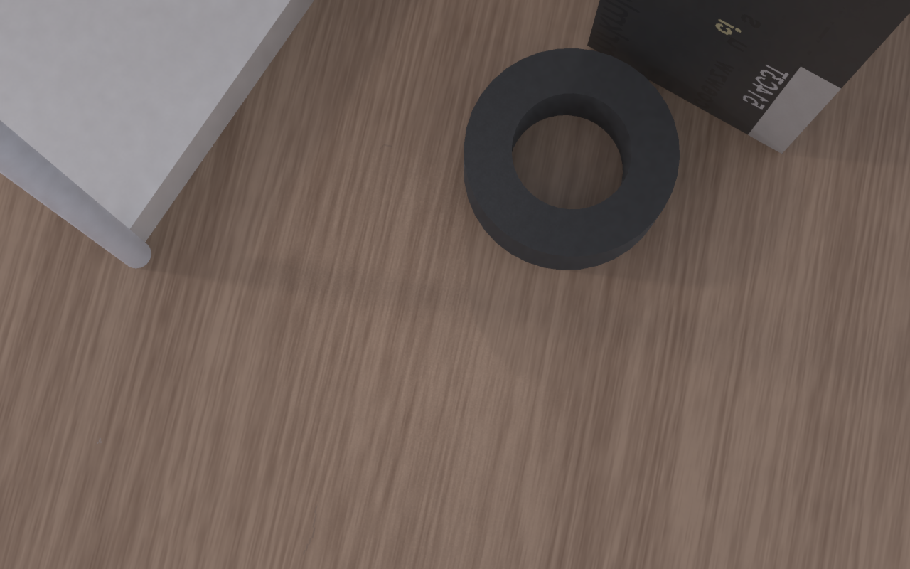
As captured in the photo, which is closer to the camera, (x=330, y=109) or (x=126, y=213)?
(x=126, y=213)

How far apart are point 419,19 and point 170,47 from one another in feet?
0.23

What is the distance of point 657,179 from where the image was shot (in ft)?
1.08

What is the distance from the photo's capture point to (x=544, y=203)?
33.0 centimetres

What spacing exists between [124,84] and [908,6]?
20.1cm

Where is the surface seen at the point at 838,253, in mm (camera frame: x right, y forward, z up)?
(106, 346, 9)

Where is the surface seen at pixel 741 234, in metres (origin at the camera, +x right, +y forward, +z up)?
(0.080, 0.347, 0.014)

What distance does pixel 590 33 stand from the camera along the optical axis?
1.140 feet

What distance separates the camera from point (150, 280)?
346mm

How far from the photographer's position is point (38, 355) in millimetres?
342

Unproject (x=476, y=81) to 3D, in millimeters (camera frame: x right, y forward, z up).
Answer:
(6, 355, 58)

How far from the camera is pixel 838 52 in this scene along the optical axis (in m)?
0.28

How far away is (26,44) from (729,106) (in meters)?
0.19

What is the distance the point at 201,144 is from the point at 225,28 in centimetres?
3.2

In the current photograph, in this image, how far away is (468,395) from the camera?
340mm

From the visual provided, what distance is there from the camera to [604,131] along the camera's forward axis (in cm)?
35.3

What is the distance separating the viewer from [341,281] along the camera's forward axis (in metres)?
0.34

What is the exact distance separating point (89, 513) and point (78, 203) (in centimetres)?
9.6
